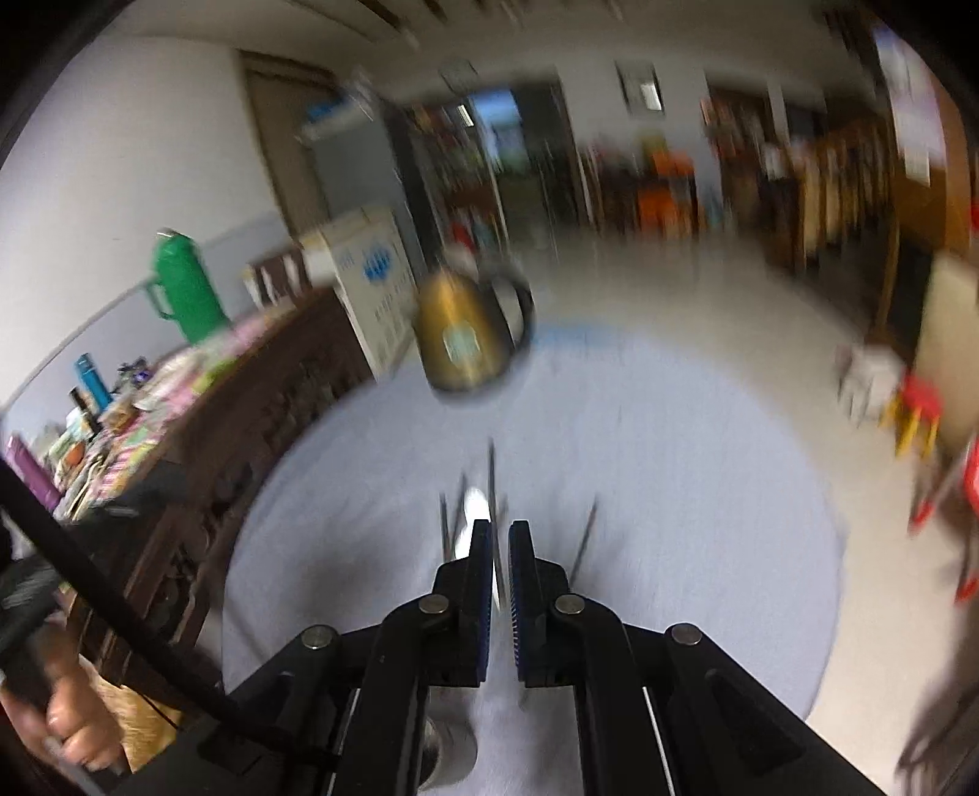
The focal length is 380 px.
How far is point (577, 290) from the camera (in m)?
2.50
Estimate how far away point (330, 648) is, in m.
0.07
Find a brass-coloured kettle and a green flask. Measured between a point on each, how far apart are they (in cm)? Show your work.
Brass-coloured kettle: pixel (467, 346), depth ≈ 57.8 cm
Green flask: pixel (199, 310), depth ≈ 64.3 cm
Difference across the image ≈ 66.7 cm
Depth difference = 64.3 − 57.8 = 6.5 cm
Straight-line distance = √(difference across the image² + depth difference²) = √(66.7² + 6.5²) = 67.0 cm
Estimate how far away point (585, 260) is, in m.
3.05
